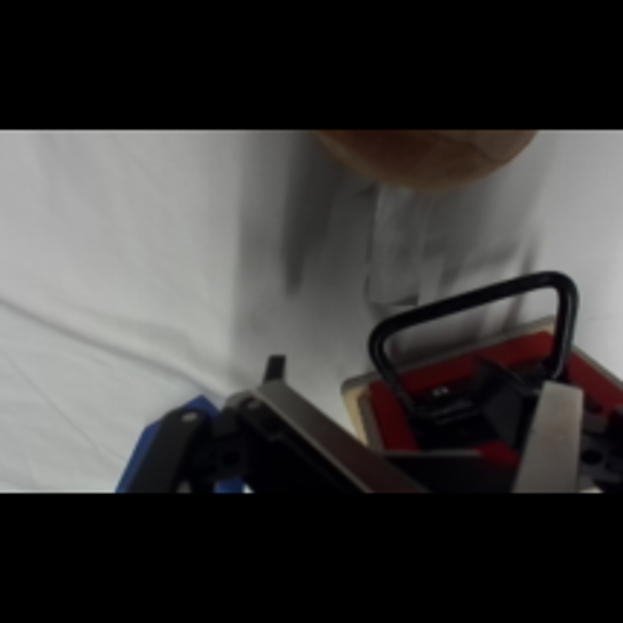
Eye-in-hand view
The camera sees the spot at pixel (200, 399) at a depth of 23.9 cm.
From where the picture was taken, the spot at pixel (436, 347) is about 23.4 cm away.
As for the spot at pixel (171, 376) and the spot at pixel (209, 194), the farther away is the spot at pixel (171, 376).
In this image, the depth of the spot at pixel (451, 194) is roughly 19.0 cm.
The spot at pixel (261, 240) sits 19.5 cm from the camera.
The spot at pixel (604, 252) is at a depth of 20.9 cm.
